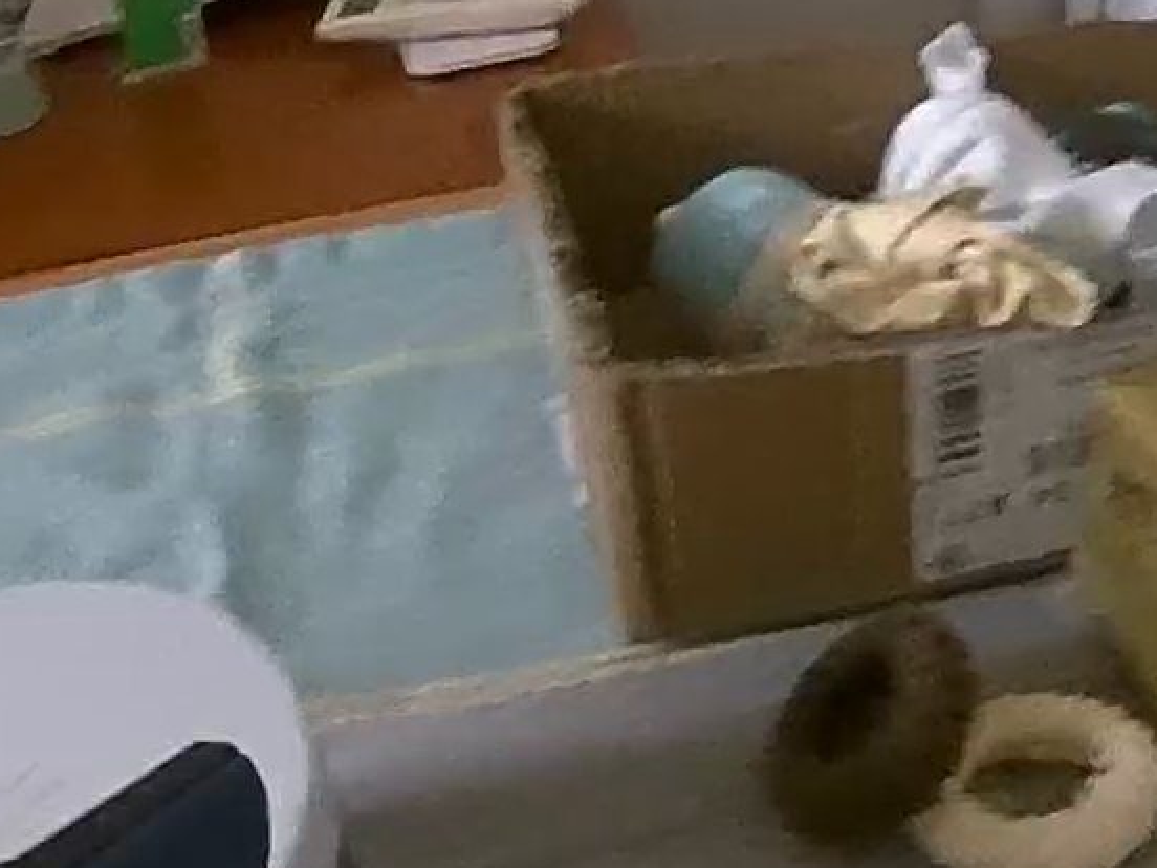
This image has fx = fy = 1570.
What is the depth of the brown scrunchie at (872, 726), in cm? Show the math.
Real span ≈ 4.5 cm
Edge pixels: (804, 838), (941, 619)
Apparent span = √((941 - 804)² + (838 - 619)²) = 258 px
Depth = focal length · real span / apparent span = 1570 · 4.5 / 258 = 27.4 cm
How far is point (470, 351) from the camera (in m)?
0.411
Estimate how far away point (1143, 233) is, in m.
0.329
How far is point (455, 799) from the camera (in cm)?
28.1
